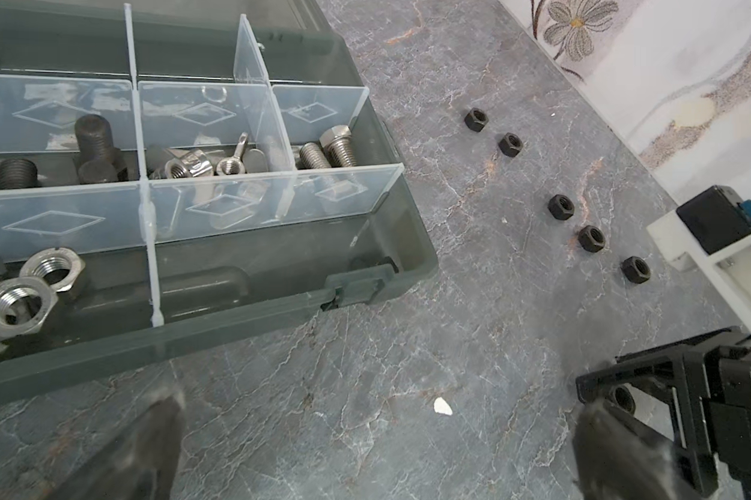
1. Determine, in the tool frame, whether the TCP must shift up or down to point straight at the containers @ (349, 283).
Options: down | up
down
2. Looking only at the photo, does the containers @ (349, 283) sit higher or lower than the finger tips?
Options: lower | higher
higher
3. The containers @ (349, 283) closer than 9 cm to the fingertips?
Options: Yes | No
No
